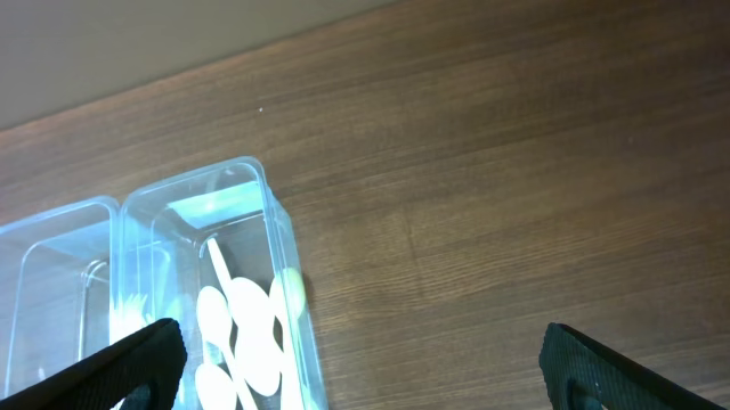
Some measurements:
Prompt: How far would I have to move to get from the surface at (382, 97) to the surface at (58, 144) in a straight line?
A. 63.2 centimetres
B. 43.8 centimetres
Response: B

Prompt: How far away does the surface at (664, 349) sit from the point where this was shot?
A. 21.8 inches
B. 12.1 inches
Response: B

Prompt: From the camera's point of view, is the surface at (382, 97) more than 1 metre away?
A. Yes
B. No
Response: B

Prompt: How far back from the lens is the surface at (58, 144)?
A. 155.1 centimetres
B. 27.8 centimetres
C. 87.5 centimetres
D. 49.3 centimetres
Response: D

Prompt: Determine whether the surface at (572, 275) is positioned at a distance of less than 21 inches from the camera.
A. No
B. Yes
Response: B

